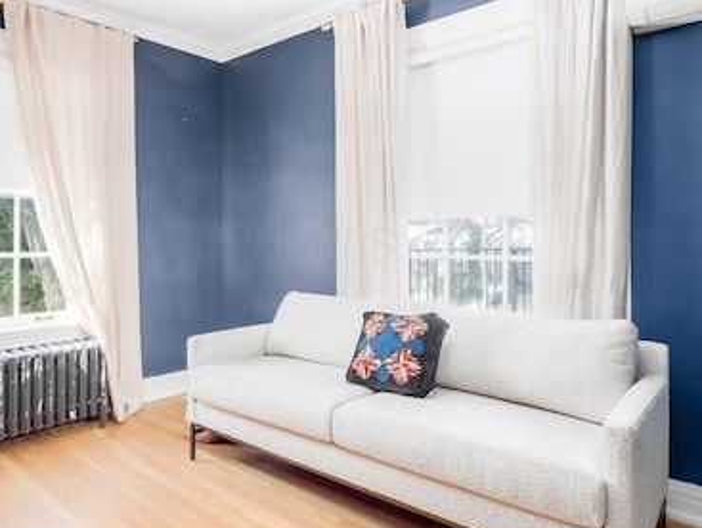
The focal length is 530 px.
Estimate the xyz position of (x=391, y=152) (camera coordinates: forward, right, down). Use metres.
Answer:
(3.30, 0.22, -0.69)

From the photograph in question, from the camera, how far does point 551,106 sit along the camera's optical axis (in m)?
2.75

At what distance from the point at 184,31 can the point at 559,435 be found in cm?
369

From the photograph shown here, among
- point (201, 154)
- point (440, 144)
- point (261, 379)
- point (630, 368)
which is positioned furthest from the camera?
point (201, 154)

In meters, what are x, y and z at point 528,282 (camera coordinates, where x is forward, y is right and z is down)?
(3.07, 0.94, 0.09)

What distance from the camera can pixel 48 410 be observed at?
3033mm

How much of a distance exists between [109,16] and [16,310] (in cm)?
213

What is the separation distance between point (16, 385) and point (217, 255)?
1.91m

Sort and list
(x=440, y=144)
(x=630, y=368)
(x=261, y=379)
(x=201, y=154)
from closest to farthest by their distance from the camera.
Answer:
(x=630, y=368) → (x=261, y=379) → (x=440, y=144) → (x=201, y=154)

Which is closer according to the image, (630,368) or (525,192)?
(630,368)

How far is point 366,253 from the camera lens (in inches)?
135

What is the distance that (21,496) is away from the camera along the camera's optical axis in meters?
2.38

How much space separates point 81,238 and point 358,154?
1.90 metres

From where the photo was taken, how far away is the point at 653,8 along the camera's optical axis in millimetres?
2484

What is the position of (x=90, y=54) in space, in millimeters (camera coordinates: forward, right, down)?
(3292, -1755, -1414)

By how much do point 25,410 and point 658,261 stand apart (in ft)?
11.2

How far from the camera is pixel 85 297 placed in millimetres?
3294

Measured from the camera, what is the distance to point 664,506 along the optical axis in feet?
8.25

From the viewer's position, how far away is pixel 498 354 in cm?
255

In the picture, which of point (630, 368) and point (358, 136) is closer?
point (630, 368)

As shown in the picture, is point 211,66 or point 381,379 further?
point 211,66

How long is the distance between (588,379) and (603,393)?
0.23 ft

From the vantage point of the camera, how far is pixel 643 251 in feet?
8.82
